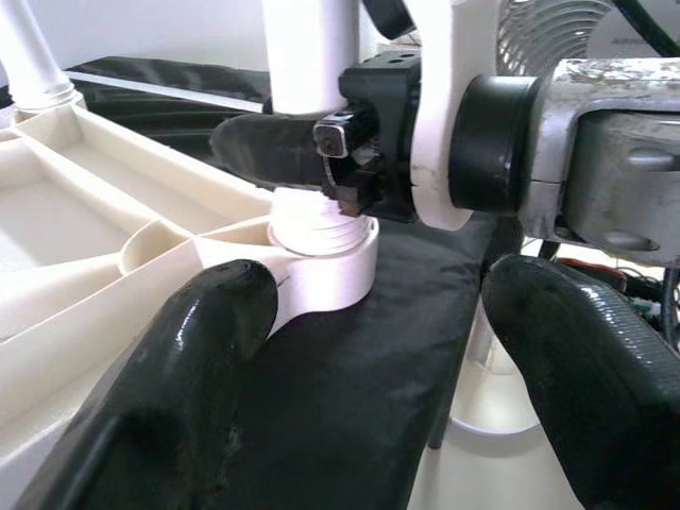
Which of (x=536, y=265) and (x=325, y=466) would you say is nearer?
(x=536, y=265)

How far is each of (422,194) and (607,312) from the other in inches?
2.98

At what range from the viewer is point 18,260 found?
0.25 m

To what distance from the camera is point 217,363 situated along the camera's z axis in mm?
68

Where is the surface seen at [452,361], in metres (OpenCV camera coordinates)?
(0.059, 0.057, 0.225)

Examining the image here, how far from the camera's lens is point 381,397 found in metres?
0.21

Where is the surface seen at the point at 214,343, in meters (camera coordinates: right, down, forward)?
(-0.021, 0.015, 0.069)

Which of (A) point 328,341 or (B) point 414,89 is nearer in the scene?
(B) point 414,89

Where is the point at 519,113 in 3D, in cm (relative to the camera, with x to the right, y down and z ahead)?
(4.8, -3.8, 11.3)

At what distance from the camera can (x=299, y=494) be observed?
17.3 centimetres

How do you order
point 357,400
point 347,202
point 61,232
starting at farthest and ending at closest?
1. point 61,232
2. point 357,400
3. point 347,202

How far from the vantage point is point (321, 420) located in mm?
200

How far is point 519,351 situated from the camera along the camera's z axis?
0.08 metres

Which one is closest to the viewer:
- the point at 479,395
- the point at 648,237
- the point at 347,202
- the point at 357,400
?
the point at 648,237

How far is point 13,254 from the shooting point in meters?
0.26

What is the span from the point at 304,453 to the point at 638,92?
177mm

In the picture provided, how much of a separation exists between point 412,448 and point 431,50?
0.529 ft

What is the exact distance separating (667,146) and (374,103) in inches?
3.10

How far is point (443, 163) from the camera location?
124 millimetres

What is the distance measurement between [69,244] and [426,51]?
254 mm

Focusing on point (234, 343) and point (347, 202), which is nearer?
point (234, 343)

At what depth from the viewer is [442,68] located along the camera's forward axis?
117 millimetres
